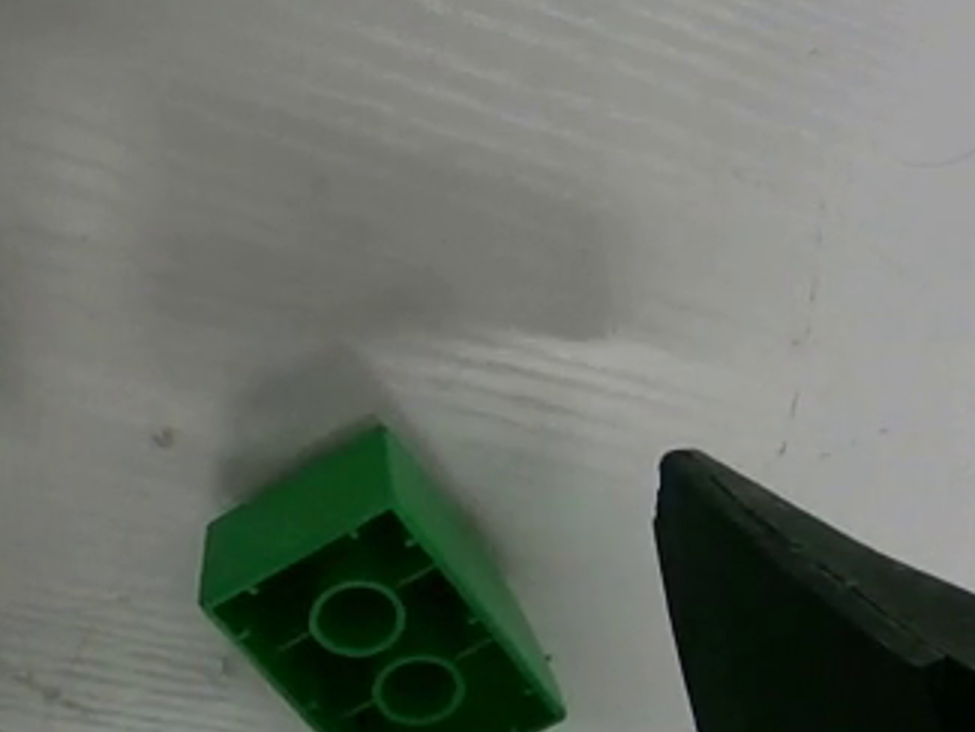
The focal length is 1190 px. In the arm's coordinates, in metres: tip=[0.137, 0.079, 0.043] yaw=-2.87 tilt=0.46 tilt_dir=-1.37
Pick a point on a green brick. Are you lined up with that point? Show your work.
Green brick: pixel (352, 580)
Going straight down, the gripper lands at: (311, 393)
Offset right in the picture ≈ 0.004 m
Offset up in the picture ≈ -0.018 m
Picture right, in the arm's axes = (cos(yaw), sin(yaw)) = (cos(-2.87), sin(-2.87)) = (-0.963, -0.268)
Picture up, in the arm's axes = (-sin(yaw), cos(yaw)) = (0.268, -0.963)
Move = offset right * picture right + offset up * picture up = 0.004 * (-0.963, -0.268) + (-0.018) * (0.268, -0.963) = (-0.009, 0.016) m
New position = tip + move = (0.137, 0.079) + (-0.009, 0.016) = (0.128, 0.095) m
Length of the move = sqrt((-0.009)^2 + 0.016^2) = 0.018 m
Lined up (within 0.02 m)? 0.018 < 0.02, so yes
